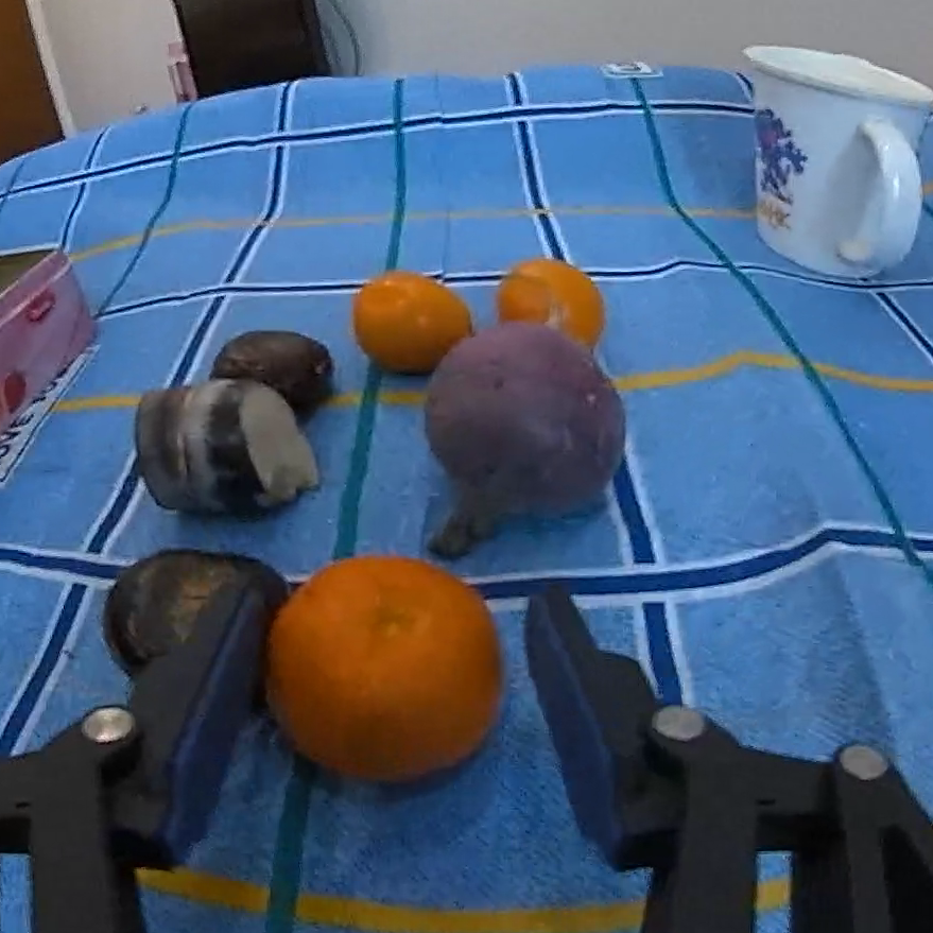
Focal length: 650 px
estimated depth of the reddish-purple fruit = 0.144 m.
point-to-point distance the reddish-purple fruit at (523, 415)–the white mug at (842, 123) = 0.209 m.
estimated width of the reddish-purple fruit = 0.047 m.
